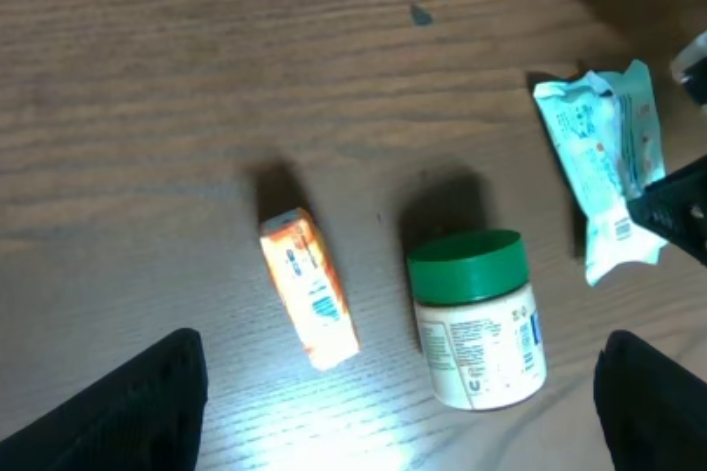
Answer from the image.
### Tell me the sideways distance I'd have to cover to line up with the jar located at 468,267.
Right: 0.037 m.

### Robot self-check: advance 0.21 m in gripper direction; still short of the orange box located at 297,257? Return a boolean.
False

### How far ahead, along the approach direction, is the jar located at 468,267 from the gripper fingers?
Around 0.166 m.

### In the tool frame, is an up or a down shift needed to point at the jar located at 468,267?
Down.

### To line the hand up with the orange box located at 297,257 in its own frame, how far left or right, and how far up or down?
Left: 0.048 m; down: 0.091 m.

